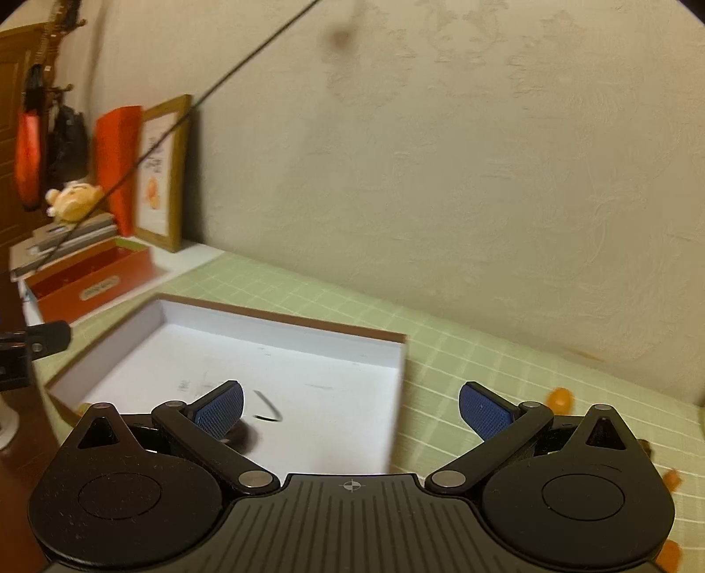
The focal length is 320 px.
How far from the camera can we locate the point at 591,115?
259 millimetres

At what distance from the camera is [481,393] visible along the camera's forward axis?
115 millimetres

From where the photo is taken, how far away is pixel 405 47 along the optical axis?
336 millimetres

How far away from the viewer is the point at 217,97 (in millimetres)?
524

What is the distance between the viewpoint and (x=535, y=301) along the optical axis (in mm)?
391

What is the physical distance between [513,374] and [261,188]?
0.50 meters

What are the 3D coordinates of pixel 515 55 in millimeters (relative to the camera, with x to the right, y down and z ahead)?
(196, -299, 274)

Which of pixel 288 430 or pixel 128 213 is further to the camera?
pixel 128 213

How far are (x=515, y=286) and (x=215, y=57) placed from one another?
69.5cm

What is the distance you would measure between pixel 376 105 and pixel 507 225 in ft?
0.79

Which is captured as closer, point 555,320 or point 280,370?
point 280,370

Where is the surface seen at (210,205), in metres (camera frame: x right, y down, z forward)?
(-0.310, -0.216, 0.649)

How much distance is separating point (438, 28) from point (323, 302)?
0.42 m

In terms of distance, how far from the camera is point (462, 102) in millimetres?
338

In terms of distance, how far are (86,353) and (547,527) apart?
1.313 ft

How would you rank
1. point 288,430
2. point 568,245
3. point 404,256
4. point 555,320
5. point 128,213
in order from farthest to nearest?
point 128,213 > point 404,256 > point 555,320 > point 568,245 > point 288,430

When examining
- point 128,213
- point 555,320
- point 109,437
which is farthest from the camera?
point 128,213

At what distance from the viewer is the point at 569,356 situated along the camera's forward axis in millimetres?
385

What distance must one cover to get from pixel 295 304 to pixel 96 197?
760 mm

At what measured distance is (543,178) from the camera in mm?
327

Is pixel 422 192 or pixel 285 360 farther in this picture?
pixel 422 192

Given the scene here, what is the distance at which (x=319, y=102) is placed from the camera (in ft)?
1.42

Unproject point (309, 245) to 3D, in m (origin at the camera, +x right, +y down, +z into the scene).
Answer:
(-0.073, -0.099, 0.552)
